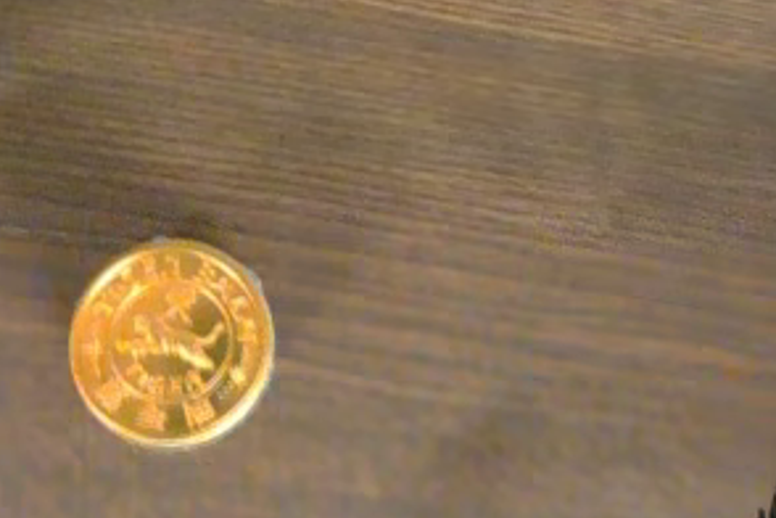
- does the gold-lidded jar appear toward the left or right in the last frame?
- left
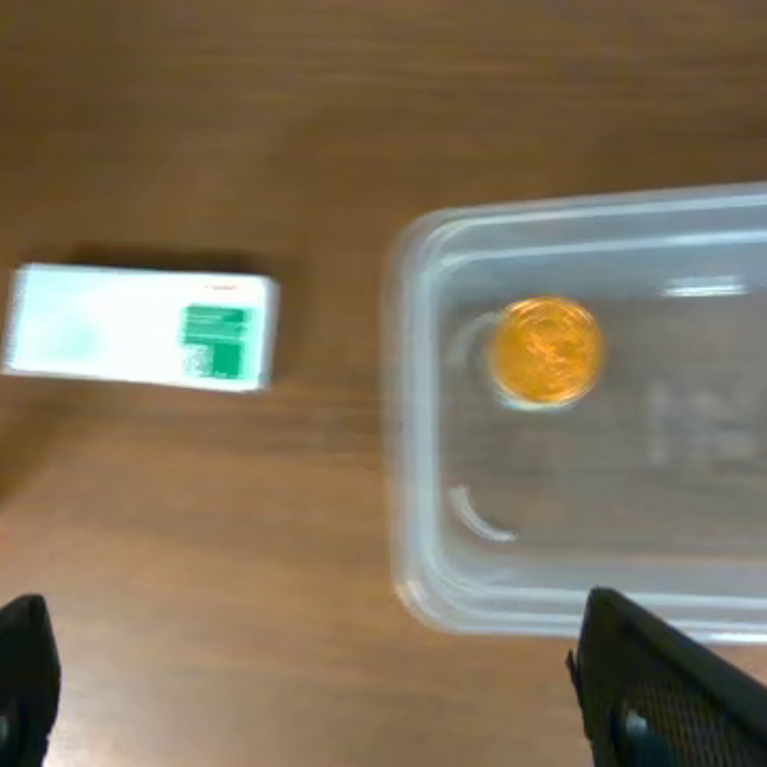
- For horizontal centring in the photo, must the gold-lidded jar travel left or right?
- left
